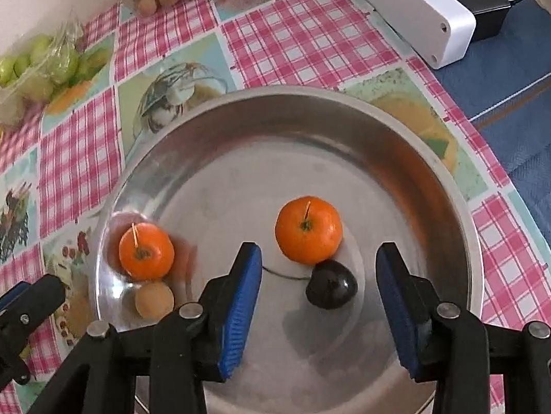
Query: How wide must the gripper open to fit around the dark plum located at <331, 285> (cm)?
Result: Around 2.6 cm across.
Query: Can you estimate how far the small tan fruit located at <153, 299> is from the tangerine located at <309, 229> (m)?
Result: Estimated: 0.107 m.
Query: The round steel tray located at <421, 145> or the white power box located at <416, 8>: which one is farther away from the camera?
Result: the white power box
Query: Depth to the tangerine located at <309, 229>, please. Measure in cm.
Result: Estimated at 16.0 cm.
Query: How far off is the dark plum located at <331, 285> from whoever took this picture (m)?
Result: About 0.157 m from the camera.
